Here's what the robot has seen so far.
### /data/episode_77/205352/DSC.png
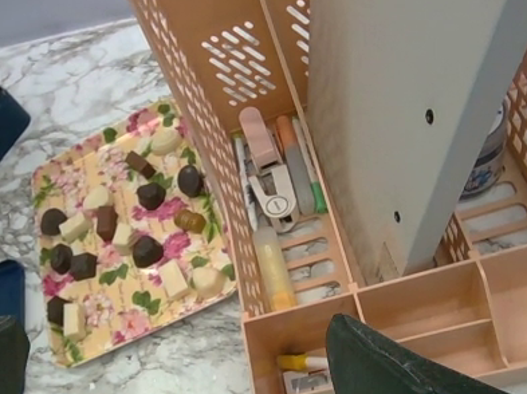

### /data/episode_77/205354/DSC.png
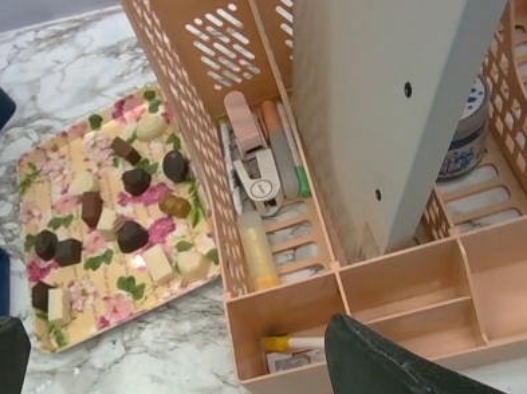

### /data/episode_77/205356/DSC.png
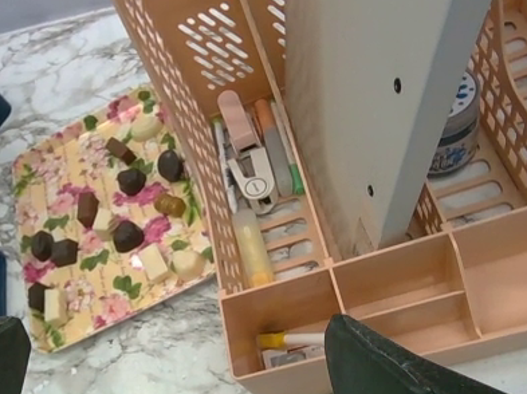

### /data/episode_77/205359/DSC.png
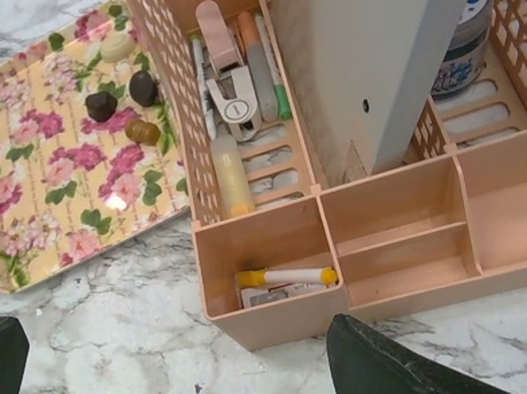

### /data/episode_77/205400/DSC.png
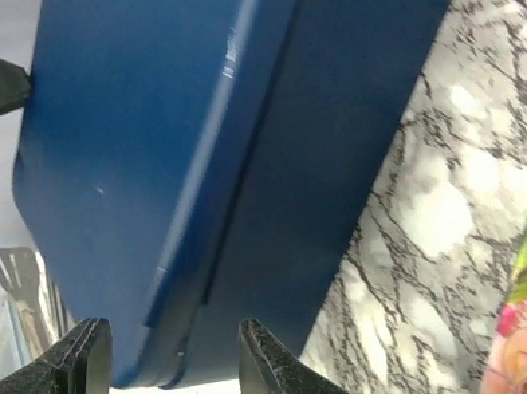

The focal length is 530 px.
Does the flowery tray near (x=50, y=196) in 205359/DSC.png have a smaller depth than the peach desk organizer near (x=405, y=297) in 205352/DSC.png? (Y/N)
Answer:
N
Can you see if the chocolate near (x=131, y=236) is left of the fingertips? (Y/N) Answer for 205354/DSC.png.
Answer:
Y
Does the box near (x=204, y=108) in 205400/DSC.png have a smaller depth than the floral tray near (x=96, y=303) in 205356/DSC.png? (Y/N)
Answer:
Y
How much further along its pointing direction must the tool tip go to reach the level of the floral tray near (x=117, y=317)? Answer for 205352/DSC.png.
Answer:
Roughly 22.1 centimetres
